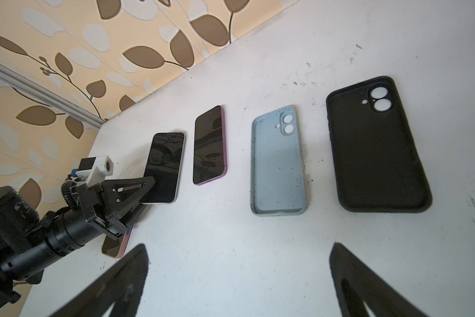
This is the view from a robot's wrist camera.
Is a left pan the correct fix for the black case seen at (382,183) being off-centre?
No
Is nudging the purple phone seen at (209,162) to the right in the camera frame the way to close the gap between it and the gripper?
Yes
